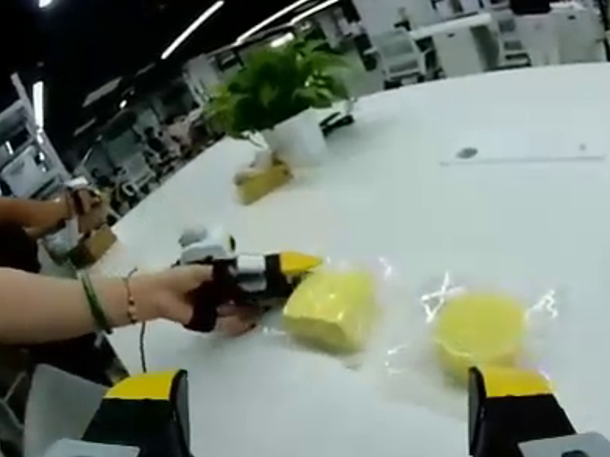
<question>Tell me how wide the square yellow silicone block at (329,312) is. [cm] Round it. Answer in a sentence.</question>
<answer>The breadth of the square yellow silicone block at (329,312) is about 9 cm.</answer>
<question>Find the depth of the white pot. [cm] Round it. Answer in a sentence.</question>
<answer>The z-distance from the camera to the white pot is 78 cm.</answer>
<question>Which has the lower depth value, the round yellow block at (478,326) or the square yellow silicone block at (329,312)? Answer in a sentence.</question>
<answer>In this photo, of the round yellow block at (478,326) and the square yellow silicone block at (329,312), the one closer to the camera is the round yellow block.</answer>
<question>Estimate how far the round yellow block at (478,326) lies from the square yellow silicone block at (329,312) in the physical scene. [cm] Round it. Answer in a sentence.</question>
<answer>distance from the square yellow silicone block at (329,312) to the round yellow block at (478,326) is roughly 14 cm</answer>
